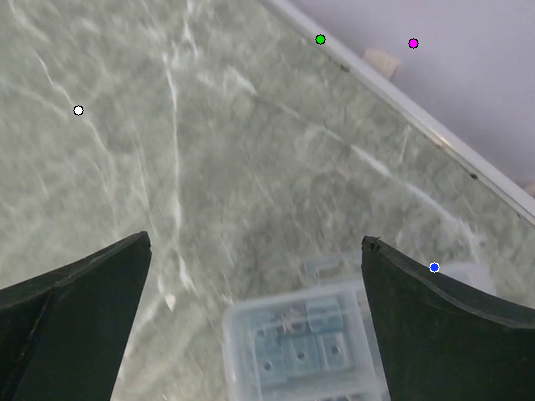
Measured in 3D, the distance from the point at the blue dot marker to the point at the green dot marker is 18.6 cm.
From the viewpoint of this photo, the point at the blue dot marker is 22.5 cm away.
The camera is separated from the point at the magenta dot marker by 25.8 cm.
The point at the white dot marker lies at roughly 26.6 cm from the camera.
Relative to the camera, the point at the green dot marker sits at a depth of 27.9 cm.
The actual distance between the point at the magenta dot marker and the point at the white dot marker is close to 24.9 cm.
